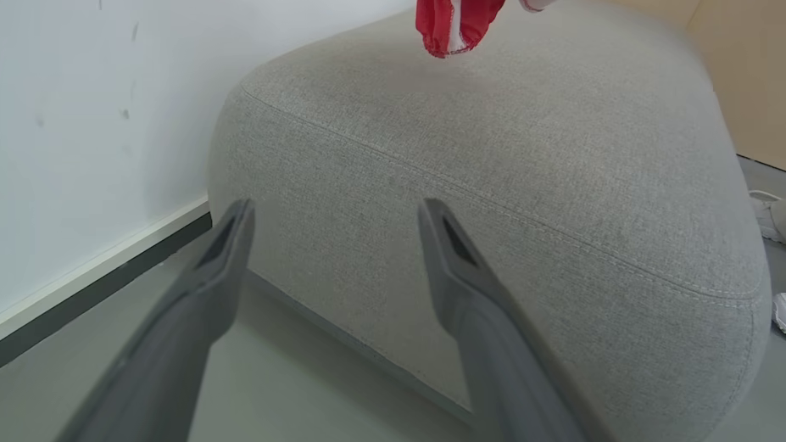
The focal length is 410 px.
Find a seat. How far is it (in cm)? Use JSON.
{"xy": [510, 155], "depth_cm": 35.0}
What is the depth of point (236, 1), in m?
0.561
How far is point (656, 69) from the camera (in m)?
0.551
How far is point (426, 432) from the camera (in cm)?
48.8
